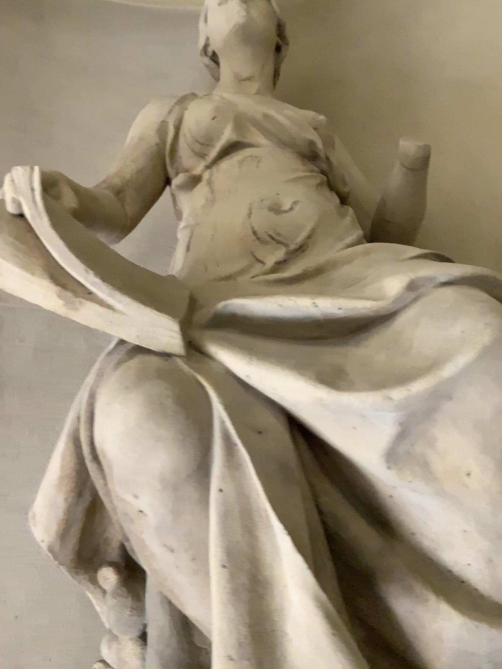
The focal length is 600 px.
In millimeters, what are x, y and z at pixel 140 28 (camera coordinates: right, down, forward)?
(-588, -1618, 3146)

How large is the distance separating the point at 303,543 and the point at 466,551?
0.31m

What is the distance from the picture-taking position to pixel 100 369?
1.18 m

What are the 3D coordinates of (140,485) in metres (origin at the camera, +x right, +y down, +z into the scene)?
(-0.19, 0.26, 1.04)

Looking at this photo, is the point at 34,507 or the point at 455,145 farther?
the point at 455,145

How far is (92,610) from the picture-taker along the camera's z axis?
1.97 metres

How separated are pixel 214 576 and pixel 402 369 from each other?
48cm

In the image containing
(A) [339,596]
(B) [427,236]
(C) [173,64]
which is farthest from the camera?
(C) [173,64]

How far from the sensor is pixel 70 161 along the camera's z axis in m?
2.67

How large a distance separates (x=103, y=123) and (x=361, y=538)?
94.6 inches

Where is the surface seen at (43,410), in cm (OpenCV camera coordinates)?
(-76, 28, 218)

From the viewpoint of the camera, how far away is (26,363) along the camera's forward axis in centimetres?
221

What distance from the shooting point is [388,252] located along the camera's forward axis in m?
1.51

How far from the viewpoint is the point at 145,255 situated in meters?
2.58

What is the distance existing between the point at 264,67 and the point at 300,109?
266 millimetres

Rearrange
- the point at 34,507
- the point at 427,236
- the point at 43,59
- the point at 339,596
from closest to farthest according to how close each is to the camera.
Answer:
the point at 339,596 → the point at 34,507 → the point at 427,236 → the point at 43,59

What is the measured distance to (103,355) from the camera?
1.22 meters

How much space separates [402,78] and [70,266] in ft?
7.52

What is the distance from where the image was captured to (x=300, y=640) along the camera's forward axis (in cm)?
93

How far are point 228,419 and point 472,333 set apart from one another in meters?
0.45

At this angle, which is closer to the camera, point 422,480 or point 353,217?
point 422,480

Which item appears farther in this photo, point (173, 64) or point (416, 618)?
point (173, 64)

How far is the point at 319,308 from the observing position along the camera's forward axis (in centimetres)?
120
